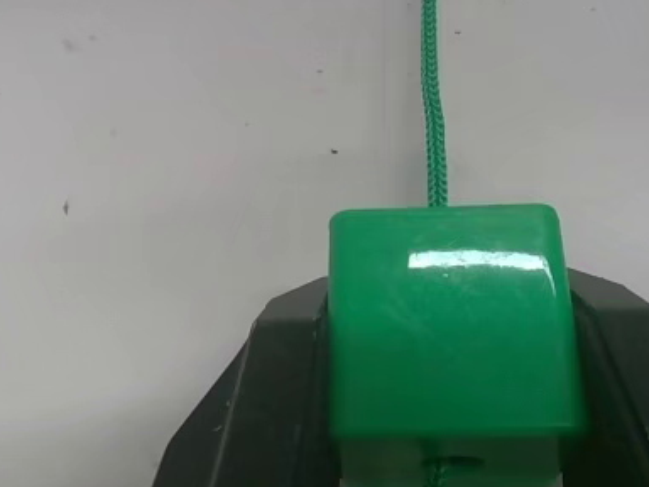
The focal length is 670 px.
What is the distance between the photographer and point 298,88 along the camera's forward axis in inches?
4.88

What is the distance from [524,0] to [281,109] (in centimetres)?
5.1

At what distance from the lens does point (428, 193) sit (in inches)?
4.42

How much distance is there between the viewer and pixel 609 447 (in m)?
0.06

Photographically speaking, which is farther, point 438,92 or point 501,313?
point 438,92

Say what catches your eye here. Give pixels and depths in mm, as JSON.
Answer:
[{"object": "dark green block", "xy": [455, 337], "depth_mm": 73}]

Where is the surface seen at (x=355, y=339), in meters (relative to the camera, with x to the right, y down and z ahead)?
(0.004, 0.011, 0.075)

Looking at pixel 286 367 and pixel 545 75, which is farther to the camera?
pixel 545 75

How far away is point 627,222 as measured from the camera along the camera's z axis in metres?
0.10

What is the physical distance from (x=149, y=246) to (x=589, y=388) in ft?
0.26

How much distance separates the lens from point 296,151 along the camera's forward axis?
12.0cm

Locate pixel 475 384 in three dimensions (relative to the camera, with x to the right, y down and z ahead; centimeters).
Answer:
(1.6, 1.5, 7.1)

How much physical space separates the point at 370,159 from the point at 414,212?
37mm

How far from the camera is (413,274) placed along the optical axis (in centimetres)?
7.8

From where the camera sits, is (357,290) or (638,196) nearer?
(357,290)

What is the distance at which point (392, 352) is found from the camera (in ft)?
0.24

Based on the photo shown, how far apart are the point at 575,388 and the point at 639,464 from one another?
1.2cm

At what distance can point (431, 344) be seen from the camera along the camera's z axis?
0.242ft
